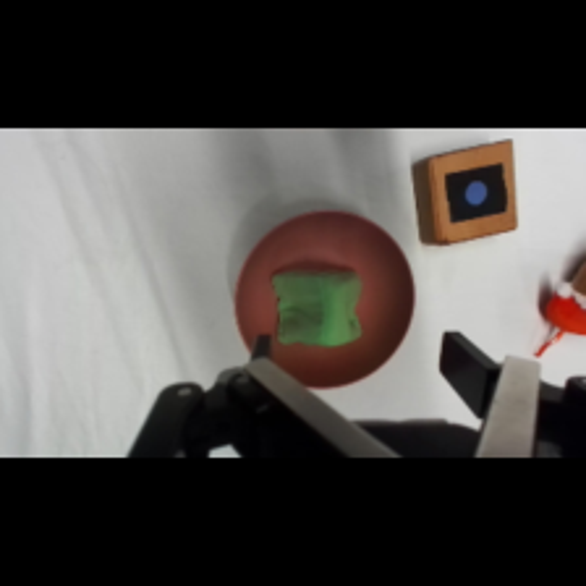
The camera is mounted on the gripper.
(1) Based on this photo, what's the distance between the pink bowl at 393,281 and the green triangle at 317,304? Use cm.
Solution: Approximately 8.2 cm
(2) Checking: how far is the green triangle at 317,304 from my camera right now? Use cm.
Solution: Approximately 32.2 cm
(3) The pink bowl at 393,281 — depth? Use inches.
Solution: Approximately 12.8 in
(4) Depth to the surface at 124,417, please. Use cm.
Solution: Approximately 37.0 cm
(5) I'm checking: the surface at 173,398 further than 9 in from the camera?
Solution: No
